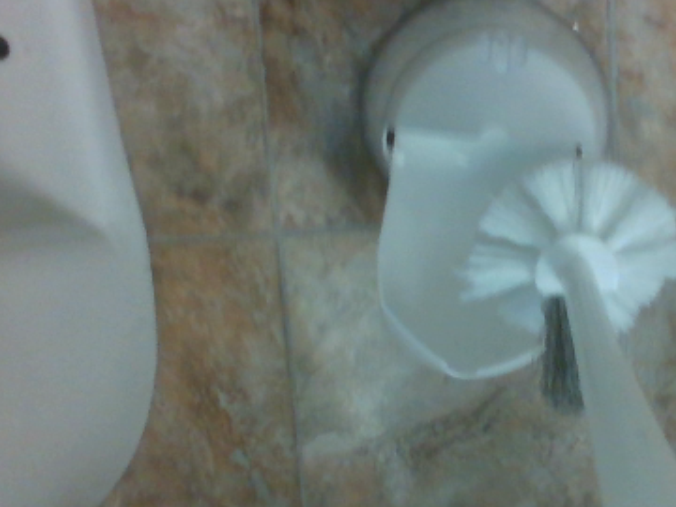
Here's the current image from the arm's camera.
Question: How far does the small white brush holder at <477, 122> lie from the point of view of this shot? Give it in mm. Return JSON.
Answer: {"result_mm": 452}

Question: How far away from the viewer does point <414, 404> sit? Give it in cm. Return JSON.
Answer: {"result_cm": 66.6}

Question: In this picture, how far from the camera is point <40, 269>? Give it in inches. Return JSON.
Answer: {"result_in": 23.3}

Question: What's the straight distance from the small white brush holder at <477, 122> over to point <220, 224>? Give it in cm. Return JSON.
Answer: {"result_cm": 24.2}

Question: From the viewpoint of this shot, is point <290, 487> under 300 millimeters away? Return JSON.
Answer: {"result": false}

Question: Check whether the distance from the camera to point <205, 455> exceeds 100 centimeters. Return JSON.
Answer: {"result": false}

